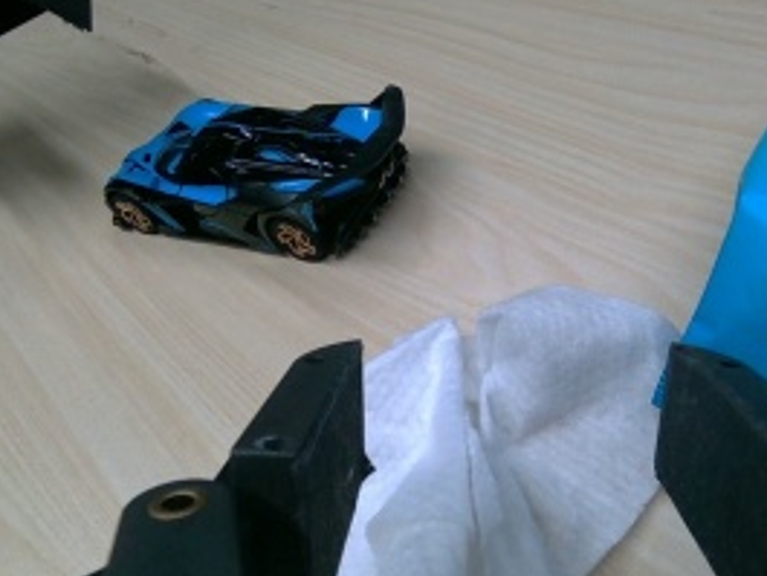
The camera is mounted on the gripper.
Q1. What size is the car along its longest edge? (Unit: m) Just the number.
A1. 0.129

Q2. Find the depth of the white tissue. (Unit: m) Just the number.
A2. 0.174

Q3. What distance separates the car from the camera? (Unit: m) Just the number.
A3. 0.234

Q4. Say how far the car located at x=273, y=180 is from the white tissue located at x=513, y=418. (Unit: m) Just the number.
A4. 0.131

